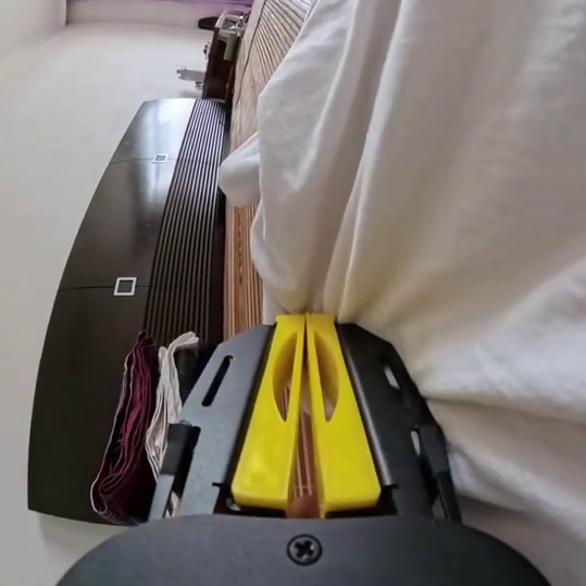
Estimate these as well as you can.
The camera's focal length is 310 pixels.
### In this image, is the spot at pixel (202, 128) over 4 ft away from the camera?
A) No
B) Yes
B) Yes

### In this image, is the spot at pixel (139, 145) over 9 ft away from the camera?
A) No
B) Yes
A) No

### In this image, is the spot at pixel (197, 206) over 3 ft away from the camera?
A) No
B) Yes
B) Yes

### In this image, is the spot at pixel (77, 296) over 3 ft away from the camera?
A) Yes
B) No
A) Yes

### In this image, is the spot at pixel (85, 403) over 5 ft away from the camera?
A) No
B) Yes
A) No

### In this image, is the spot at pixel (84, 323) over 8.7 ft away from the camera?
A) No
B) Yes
A) No

